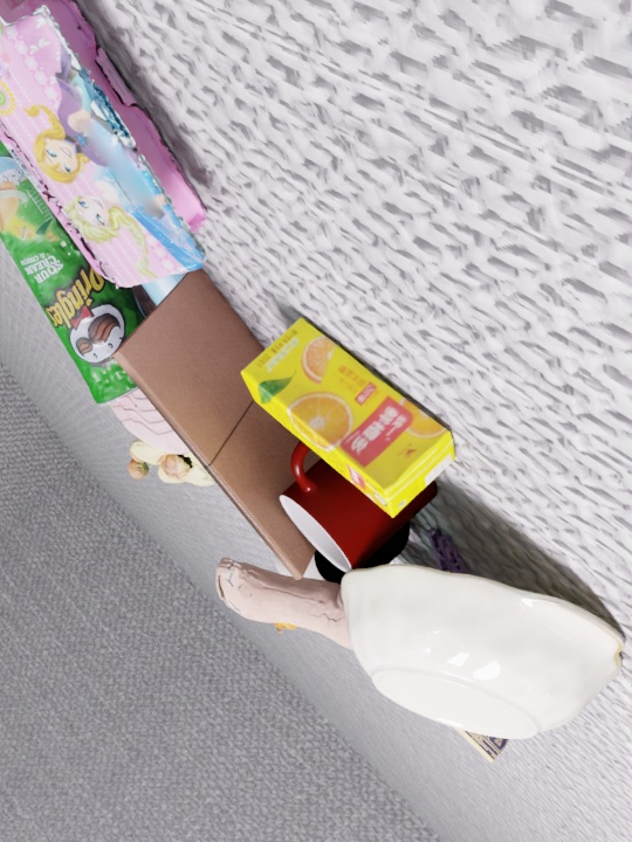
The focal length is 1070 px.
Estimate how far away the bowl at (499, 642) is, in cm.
72.0
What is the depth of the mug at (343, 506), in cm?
74.2
